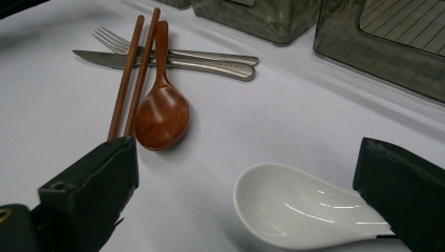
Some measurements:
Q1. What's the z-distance of the knife at [105, 58] from the camera? Answer in a sentence.
A1. The scene depth at the knife at [105, 58] is 257 millimetres.

Q2. What's the z-distance of the fork at [210, 53] from the camera? Answer in a sentence.
A2. The scene depth at the fork at [210, 53] is 228 millimetres.

Q3. What's the z-distance of the white ceramic spoon at [294, 209] from the camera? Answer in a sentence.
A3. The scene depth at the white ceramic spoon at [294, 209] is 117 millimetres.

Q4. What's the z-distance of the wooden spoon at [162, 115] from the camera? Answer in a sentence.
A4. The scene depth at the wooden spoon at [162, 115] is 168 millimetres.

Q5. What's the z-distance of the spot at pixel [209, 49] from the camera? Answer in a sentence.
A5. The scene depth at the spot at pixel [209, 49] is 241 millimetres.

